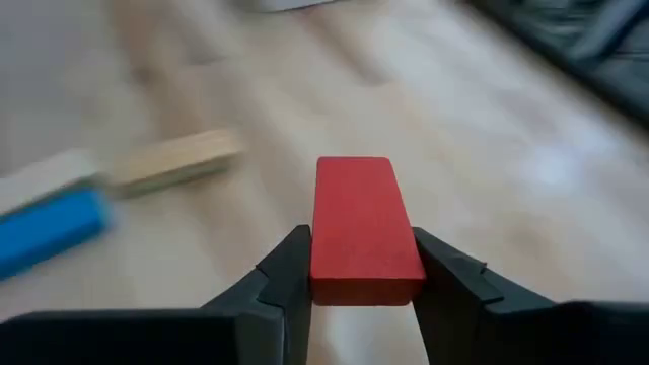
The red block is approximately three centimetres in width.
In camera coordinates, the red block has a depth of ten centimetres.
